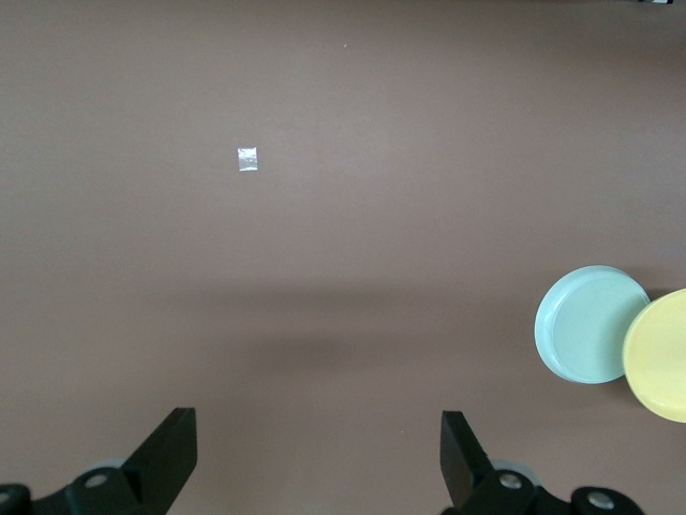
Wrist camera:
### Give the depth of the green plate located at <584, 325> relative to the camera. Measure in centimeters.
about 58.7 cm

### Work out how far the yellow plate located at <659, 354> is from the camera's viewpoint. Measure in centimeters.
about 55.5 cm

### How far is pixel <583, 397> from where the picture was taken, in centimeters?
about 62.5 cm

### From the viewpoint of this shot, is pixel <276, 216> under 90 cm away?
yes

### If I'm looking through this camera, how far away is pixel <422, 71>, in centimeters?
about 54.7 cm

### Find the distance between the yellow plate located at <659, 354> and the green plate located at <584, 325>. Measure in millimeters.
about 96 mm

